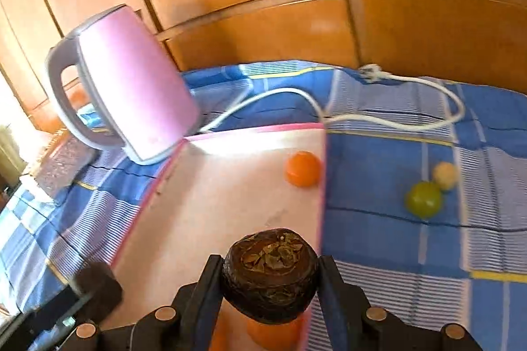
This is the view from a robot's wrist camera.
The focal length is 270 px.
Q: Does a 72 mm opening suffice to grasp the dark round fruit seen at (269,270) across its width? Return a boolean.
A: True
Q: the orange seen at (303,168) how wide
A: About 34 mm.
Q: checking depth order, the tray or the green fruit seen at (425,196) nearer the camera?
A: The green fruit.
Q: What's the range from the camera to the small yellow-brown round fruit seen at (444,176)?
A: About 219 mm.
